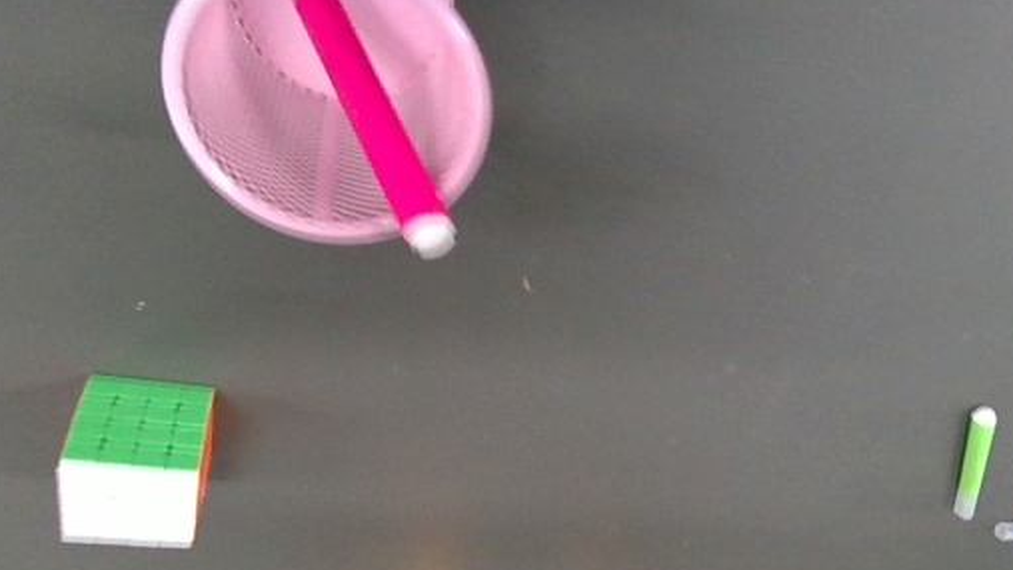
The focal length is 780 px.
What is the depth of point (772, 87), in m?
0.350
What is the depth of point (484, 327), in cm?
42.0
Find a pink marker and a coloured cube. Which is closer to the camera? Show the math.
Pink marker: at (410, 191), depth ≈ 23.7 cm
Coloured cube: at (134, 461), depth ≈ 37.0 cm
Compare the depths: 23.7 < 37.0
Answer: pink marker
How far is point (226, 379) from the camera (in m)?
0.415
